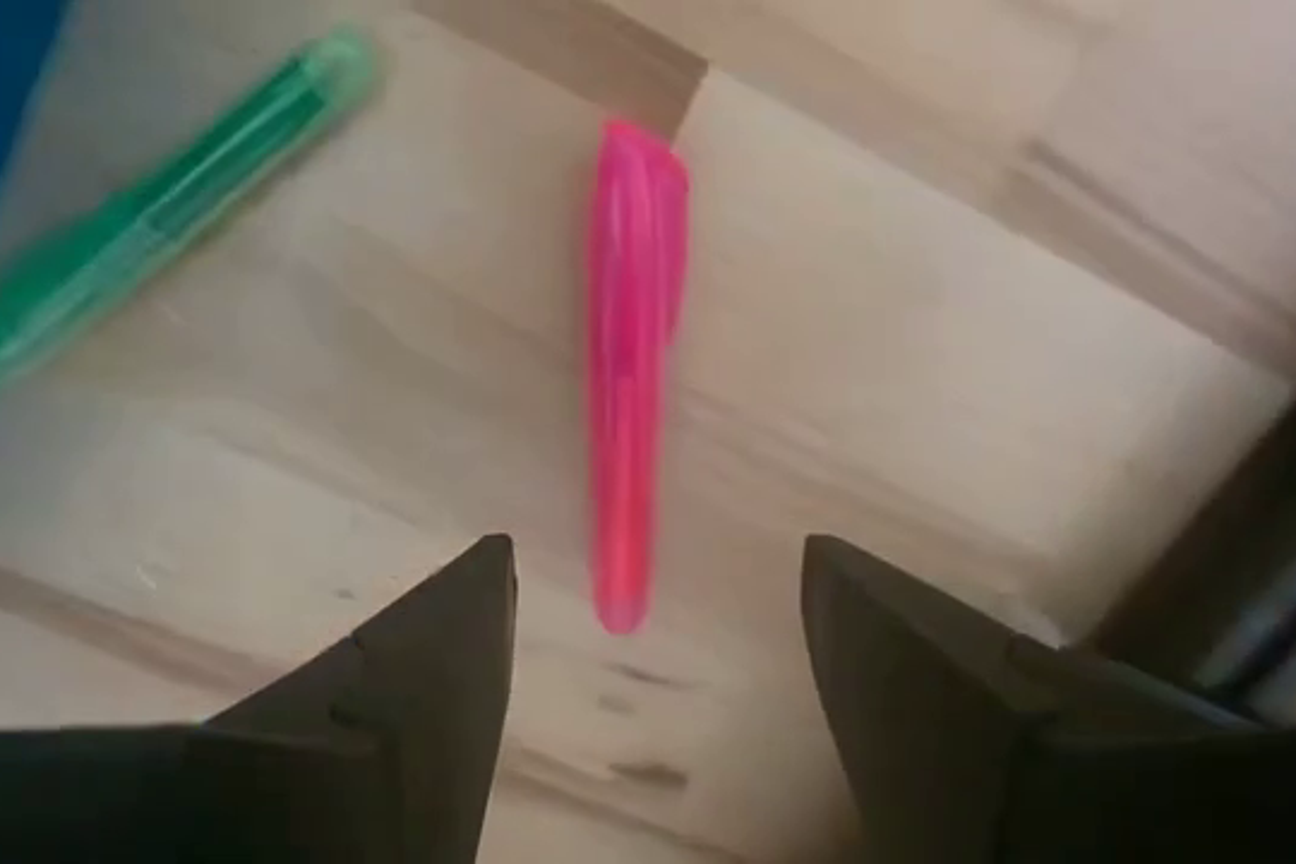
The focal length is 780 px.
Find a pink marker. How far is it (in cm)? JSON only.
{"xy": [637, 241], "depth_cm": 11.9}
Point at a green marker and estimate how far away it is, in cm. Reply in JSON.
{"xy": [94, 260], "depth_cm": 12.3}
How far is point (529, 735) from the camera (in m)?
0.162
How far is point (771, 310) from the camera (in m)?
0.129
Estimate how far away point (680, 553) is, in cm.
14.5
